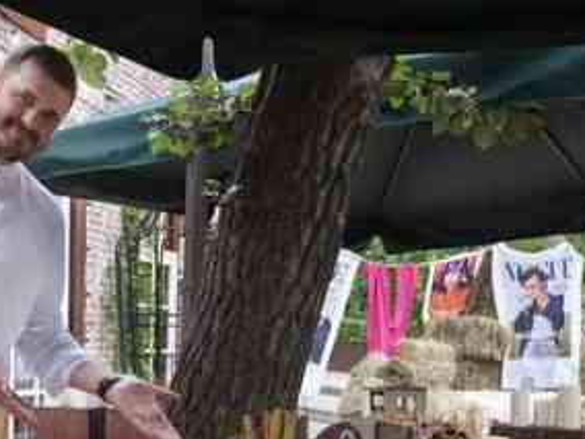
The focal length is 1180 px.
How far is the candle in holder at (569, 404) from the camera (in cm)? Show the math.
Edge pixels: (569, 385), (568, 428)
Real size ≈ 18.9 cm
Apparent size = √((569 − 568)² + (428 − 385)²) = 43 px
Distance = focal length × real size ÷ apparent size = 1180 × 18.9 ÷ 43 = 518.7 cm
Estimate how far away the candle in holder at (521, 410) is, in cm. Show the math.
Edge pixels: (521, 390), (521, 425)
Real size ≈ 16.3 cm
Apparent size = 425 − 390 = 35 px
Distance = focal length × real size ÷ apparent size = 1180 × 16.3 ÷ 35 = 549.5 cm
